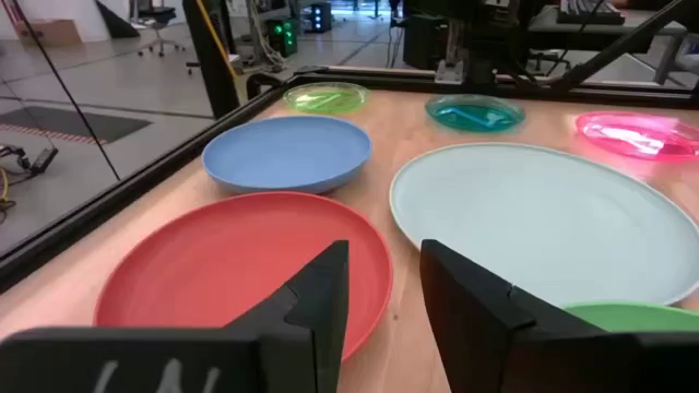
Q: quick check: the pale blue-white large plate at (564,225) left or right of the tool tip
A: Right.
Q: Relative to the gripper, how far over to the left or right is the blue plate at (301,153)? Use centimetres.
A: 7.7cm to the left.
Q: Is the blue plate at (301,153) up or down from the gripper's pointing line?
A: Down.
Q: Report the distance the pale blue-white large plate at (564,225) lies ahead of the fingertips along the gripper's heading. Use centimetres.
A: 19.9cm.
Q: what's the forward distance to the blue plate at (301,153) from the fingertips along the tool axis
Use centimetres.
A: 35.3cm.
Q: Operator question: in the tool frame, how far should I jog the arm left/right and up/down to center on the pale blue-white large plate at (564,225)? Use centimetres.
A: 18.3cm to the right, 7.6cm down.
